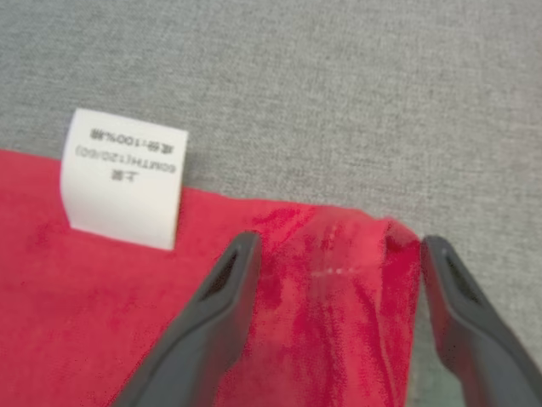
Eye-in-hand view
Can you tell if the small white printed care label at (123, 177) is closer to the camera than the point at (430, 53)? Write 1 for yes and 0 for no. 1
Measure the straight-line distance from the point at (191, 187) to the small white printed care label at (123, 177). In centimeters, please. The point at (191, 187) and the small white printed care label at (123, 177) are 2.1 centimeters apart.
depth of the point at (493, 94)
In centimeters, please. The range from the camera to the point at (493, 94) is 13.3 centimeters.
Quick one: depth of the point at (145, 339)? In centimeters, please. From the viewpoint of this photo, the point at (145, 339) is 9.8 centimeters away.
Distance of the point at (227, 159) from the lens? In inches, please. From the viewpoint of this photo, the point at (227, 159) is 4.9 inches away.
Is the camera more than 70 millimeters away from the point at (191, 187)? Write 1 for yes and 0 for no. 1
